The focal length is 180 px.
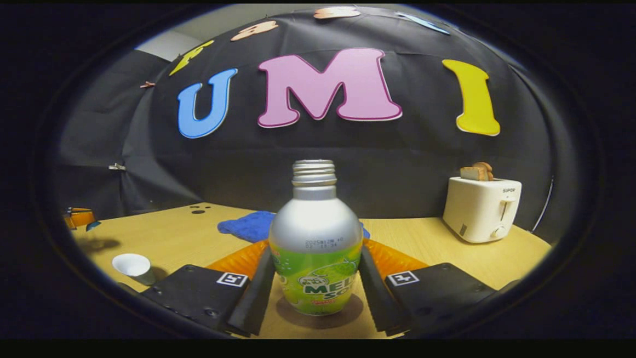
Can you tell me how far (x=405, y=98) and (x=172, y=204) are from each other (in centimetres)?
100.7

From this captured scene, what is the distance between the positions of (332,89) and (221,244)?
1.658 ft

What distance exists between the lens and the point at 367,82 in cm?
36.5

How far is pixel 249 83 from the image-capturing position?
436 millimetres

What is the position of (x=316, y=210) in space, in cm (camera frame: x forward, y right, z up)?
(9.9, -0.1, -2.1)

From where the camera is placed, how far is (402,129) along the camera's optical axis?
378 mm

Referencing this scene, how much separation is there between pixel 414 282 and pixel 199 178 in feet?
2.426

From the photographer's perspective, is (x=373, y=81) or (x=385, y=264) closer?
(x=385, y=264)

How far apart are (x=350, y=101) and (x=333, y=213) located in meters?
0.383

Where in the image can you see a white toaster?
[482, 209]

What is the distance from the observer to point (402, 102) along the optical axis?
0.357m

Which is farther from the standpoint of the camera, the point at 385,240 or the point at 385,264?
the point at 385,240

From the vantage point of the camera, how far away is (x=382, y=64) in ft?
1.117

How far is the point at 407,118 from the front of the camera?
1.201 ft

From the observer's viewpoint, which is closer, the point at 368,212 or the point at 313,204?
the point at 313,204

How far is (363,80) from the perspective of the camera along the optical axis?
366 millimetres

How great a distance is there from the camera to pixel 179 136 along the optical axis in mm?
530

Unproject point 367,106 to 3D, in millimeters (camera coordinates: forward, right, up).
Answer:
(383, 122, 201)
